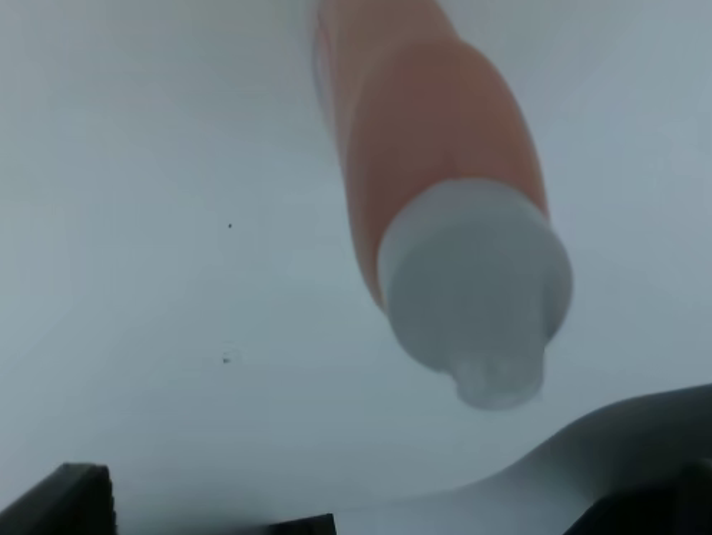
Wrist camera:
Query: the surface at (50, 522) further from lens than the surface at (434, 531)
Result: no
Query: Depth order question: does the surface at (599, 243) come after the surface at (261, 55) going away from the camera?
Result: yes
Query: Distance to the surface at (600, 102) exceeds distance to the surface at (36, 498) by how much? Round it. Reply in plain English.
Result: Along the depth axis, the surface at (600, 102) lies beyond the surface at (36, 498) by 5 in.
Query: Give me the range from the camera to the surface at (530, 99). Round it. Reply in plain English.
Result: Seen from the camera, the surface at (530, 99) lies at a depth of 9 in.
